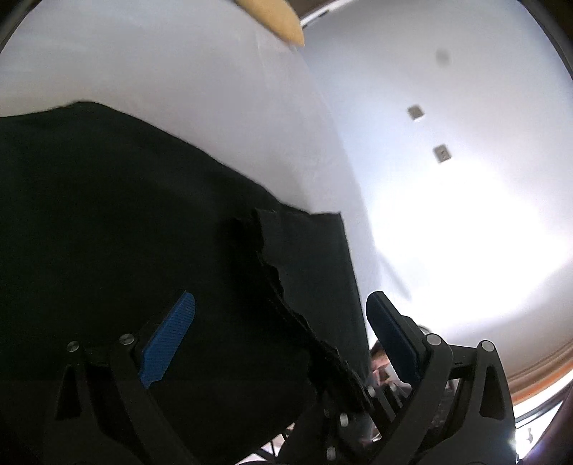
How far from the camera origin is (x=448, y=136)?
1.14 metres

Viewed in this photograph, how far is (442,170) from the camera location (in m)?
1.18

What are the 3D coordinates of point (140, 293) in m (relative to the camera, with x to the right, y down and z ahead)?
(-0.094, 0.040, 0.117)

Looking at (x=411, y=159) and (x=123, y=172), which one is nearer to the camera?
(x=123, y=172)

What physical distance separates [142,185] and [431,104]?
1887 mm

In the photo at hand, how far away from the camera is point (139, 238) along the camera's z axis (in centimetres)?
13.0

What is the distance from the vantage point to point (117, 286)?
10.6 cm

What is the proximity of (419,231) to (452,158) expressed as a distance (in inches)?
22.86

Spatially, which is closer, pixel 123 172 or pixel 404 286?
pixel 123 172

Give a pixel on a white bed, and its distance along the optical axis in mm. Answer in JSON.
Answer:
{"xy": [179, 89], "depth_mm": 210}

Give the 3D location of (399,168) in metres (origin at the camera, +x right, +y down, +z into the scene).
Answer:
(0.791, -0.451, 1.349)

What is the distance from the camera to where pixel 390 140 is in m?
1.39

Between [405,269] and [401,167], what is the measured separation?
709 mm

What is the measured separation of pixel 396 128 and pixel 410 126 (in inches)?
4.74

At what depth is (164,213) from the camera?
0.491ft

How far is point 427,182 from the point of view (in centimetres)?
123.7

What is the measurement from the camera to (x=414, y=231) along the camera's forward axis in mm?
1291
